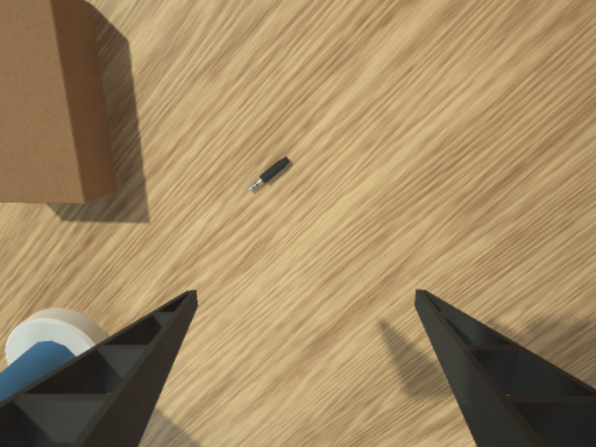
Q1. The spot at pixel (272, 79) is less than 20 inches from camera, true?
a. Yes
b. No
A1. a.

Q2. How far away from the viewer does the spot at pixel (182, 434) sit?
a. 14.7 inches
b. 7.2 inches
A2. a.

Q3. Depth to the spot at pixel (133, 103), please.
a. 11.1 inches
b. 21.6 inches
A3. a.

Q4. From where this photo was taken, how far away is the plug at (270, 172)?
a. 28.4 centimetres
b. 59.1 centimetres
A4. a.

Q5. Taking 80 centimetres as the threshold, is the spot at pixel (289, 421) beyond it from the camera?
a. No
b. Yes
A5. a.

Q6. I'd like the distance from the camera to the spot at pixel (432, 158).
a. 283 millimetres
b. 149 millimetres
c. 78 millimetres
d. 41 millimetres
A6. a.

